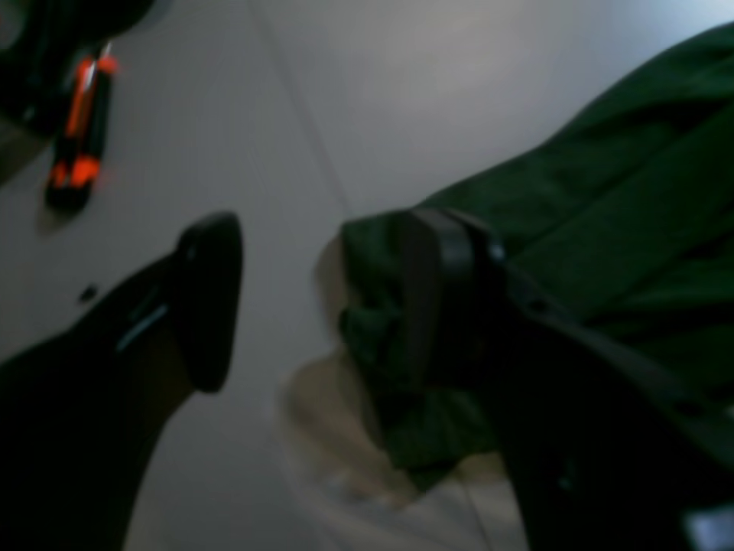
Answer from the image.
pixel 381,135 depth: 30.2 centimetres
pixel 219,477 depth value: 27.5 centimetres
pixel 381,135–pixel 419,63 distance: 6.1 centimetres
pixel 677,282 depth (from camera): 24.1 centimetres
camera range to pixel 472,24: 30.8 centimetres
camera depth of pixel 419,63: 30.9 centimetres
pixel 514,76 z distance from camera: 29.4 centimetres
